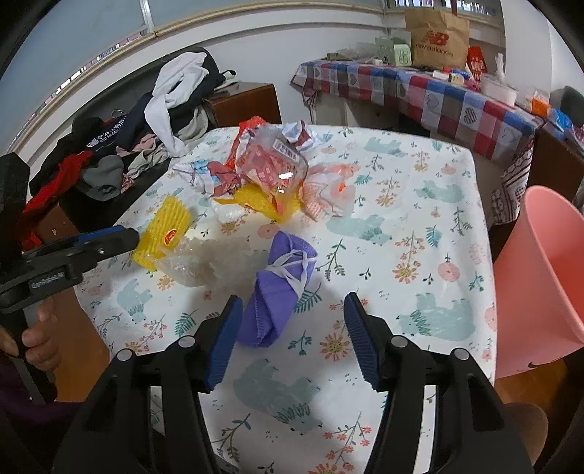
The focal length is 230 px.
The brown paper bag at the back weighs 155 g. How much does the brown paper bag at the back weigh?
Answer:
The brown paper bag weighs 155 g.
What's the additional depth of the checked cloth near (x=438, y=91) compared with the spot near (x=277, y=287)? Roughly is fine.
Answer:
358 millimeters
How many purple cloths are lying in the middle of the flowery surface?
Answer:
There is one purple cloth.
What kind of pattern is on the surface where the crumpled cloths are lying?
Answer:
A floral print on white
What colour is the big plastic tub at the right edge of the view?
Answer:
Pinkish red
